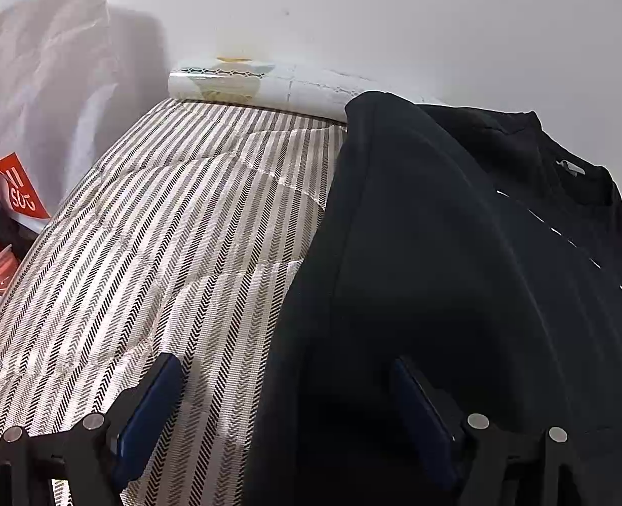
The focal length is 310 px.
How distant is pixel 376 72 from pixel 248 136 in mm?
153

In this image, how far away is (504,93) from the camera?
0.263 m

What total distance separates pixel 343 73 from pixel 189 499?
337 mm

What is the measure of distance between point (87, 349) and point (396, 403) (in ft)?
0.414

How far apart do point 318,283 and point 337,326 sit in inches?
0.76

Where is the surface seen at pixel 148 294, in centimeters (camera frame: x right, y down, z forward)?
(-7.3, 1.8, 12.7)

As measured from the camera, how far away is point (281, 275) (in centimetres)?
14.9

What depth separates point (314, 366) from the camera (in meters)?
0.103

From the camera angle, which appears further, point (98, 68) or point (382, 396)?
point (98, 68)

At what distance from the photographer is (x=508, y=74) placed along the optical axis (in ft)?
0.809

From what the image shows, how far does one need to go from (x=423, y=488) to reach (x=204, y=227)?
161 millimetres

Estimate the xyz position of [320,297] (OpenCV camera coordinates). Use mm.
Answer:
(4, 17, 120)

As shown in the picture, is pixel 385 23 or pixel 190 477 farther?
pixel 385 23

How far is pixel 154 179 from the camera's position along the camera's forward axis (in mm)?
180

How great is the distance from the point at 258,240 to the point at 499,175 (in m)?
0.240

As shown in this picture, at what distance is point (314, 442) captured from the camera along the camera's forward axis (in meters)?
0.093

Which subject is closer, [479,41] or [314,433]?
[314,433]

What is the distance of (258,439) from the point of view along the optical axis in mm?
84

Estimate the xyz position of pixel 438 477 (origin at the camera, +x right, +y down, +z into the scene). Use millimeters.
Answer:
(36, 59, 63)

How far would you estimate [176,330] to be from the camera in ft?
0.391

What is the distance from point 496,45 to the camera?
229 millimetres
